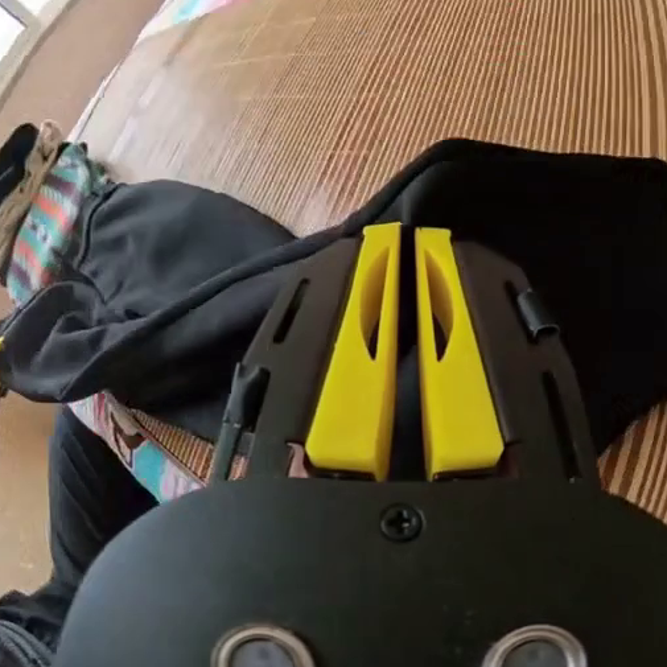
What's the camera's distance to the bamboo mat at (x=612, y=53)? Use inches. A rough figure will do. 10 in
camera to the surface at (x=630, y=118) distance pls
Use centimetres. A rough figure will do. 25 cm
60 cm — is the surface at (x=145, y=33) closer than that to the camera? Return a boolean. false
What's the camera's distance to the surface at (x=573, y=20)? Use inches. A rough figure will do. 11 in
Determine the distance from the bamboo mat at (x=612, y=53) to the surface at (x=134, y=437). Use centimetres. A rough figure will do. 79 cm
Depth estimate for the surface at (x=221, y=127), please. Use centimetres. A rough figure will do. 56 cm
